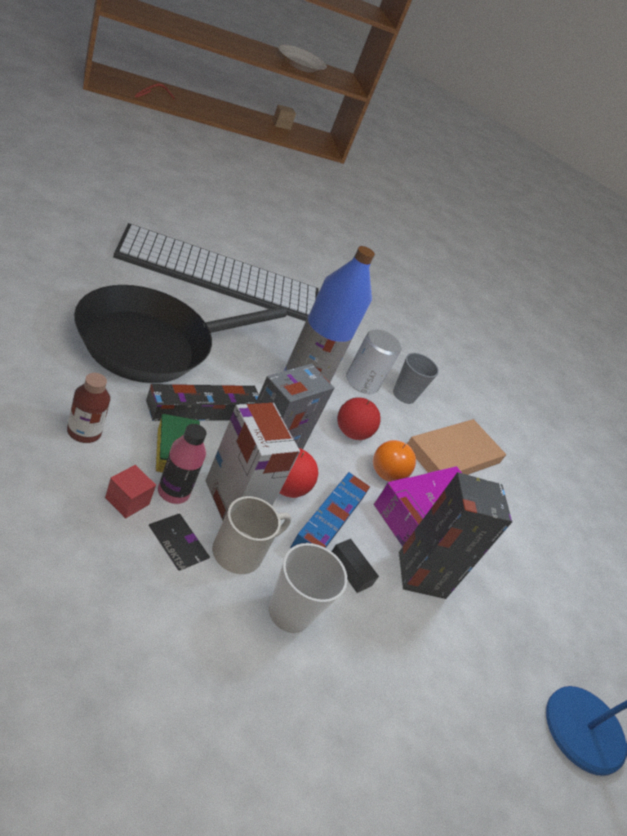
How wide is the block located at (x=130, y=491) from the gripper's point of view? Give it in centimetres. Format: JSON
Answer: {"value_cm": 6.4}
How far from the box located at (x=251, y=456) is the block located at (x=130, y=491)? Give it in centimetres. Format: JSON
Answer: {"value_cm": 17.6}
